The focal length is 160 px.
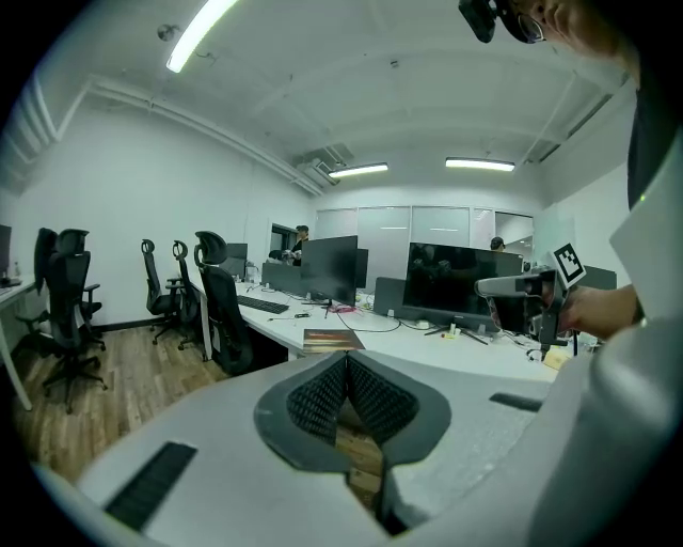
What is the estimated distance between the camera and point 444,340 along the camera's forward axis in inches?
27.14

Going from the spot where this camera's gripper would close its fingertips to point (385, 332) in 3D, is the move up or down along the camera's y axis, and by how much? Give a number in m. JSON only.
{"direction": "down", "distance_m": 0.259}

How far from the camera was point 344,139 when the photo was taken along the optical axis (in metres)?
2.645

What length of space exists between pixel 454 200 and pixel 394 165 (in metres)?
1.540

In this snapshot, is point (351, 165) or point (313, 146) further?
point (351, 165)

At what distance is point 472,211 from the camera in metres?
2.572

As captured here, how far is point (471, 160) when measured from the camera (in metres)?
1.846

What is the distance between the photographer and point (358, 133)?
2.482 meters

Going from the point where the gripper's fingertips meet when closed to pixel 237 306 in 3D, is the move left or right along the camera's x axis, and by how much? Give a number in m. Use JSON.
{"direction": "left", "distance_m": 0.550}

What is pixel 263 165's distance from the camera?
2.726 metres

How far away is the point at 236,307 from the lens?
0.731m

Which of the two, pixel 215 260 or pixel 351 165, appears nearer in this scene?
pixel 215 260

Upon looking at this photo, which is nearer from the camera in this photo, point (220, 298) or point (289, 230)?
point (220, 298)

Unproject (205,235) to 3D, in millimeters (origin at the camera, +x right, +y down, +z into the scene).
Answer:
(-704, -183, 669)

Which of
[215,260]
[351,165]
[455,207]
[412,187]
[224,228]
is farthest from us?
[351,165]

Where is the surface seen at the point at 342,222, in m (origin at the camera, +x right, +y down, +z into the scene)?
(-0.027, -1.173, 3.802)

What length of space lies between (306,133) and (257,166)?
1157mm

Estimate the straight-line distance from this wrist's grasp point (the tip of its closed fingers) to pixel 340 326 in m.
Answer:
0.750

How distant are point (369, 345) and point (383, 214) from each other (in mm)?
3248

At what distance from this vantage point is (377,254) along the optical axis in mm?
3436

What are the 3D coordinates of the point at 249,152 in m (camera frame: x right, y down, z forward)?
(-1.580, -2.005, 2.126)

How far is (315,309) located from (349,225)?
2.984m

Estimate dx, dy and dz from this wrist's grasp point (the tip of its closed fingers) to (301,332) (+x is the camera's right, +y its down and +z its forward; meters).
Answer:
(-0.198, 0.227, 0.587)

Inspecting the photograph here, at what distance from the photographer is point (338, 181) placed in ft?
12.491

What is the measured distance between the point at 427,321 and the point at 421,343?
28.6cm

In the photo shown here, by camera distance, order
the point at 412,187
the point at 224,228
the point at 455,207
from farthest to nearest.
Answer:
the point at 412,187 → the point at 455,207 → the point at 224,228

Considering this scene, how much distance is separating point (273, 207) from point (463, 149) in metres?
4.345
